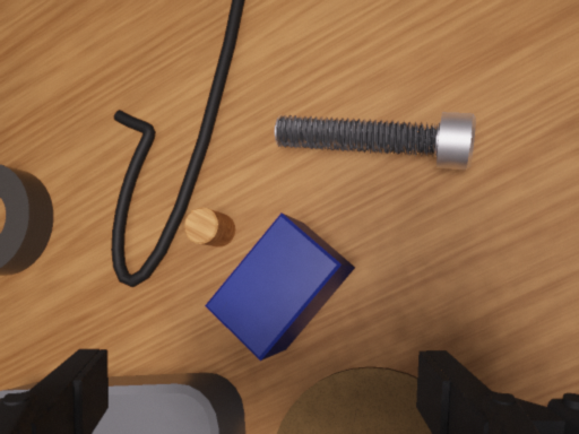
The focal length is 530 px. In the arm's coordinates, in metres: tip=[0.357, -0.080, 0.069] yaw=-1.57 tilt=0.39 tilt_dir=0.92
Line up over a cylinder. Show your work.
Cylinder: at (209, 227)
Where the gripper would land: (338, 338)
Error right in the image ≈ -0.056 m
Error up in the image ≈ 0.050 m
Image right, in the arm's axes = (cos(yaw), sin(yaw)) = (cos(-1.57), sin(-1.57)) = (0.001, -1.000)
Image up, in the arm's axes = (-sin(yaw), cos(yaw)) = (1.000, 0.001)
Move = error right × image right + error up × image up = -0.056 × (0.001, -1.000) + 0.050 × (1.000, 0.001) = (0.050, 0.056) m
New position = tip + move = (0.357, -0.080) + (0.050, 0.056) = (0.407, -0.024) m
Distance to move = √(0.050² + 0.056²) = 0.075 m
Already lined up (within 0.02 m)? 0.075 ≥ 0.02, so no
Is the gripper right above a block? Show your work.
Block: at (278, 287)
Where the gripper would land: (338, 338)
Error right in the image ≈ -0.017 m
Error up in the image ≈ 0.023 m
Image right, in the arm's axes = (cos(yaw), sin(yaw)) = (cos(-1.57), sin(-1.57)) = (0.001, -1.000)
Image up, in the arm's axes = (-sin(yaw), cos(yaw)) = (1.000, 0.001)
Move = error right × image right + error up × image up = -0.017 × (0.001, -1.000) + 0.023 × (1.000, 0.001) = (0.023, 0.017) m
New position = tip + move = (0.357, -0.080) + (0.023, 0.017) = (0.380, -0.063) m
Distance to move = √(0.023² + 0.017²) = 0.029 m
Lined up (within 0.02 m)? 0.029 ≥ 0.02, so no
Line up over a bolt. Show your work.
Bolt: at (383, 137)
Where the gripper would land: (338, 338)
Error right in the image ≈ 0.024 m
Error up in the image ≈ 0.090 m
Image right, in the arm's axes = (cos(yaw), sin(yaw)) = (cos(-1.57), sin(-1.57)) = (0.001, -1.000)
Image up, in the arm's axes = (-sin(yaw), cos(yaw)) = (1.000, 0.001)
Move = error right × image right + error up × image up = 0.024 × (0.001, -1.000) + 0.090 × (1.000, 0.001) = (0.090, -0.024) m
New position = tip + move = (0.357, -0.080) + (0.090, -0.024) = (0.447, -0.104) m
Distance to move = √(0.090² + (-0.024)²) = 0.093 m
Already lined up (within 0.02 m)? 0.093 ≥ 0.02, so no
